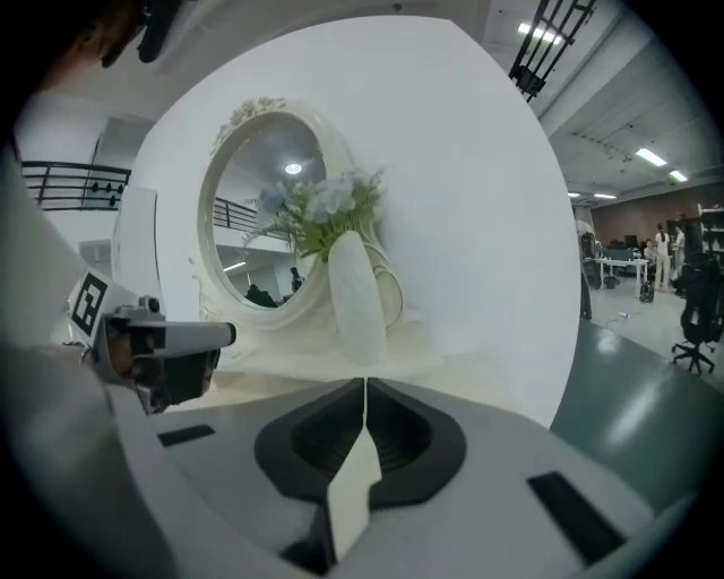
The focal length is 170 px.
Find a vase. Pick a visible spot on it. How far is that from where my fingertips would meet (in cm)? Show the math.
Where the fingertips would meet: pixel (354, 371), depth ≈ 10.7 cm
Vase: pixel (355, 296), depth ≈ 23.6 cm
Forward = object depth - fingertip depth = 23.6 - 10.7 = 12.9 cm
Right of the fingertips ≈ -0.6 cm
Down from the fingertips ≈ -4.6 cm
Straight-line distance = sqrt(forward^2 + right^2 + down^2) = sqrt(12.9^2 + (-0.6)^2 + (-4.6)^2) = 13.7 cm
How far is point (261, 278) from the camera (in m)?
0.423
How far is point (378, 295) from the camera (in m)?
0.249
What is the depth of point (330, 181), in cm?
19.5
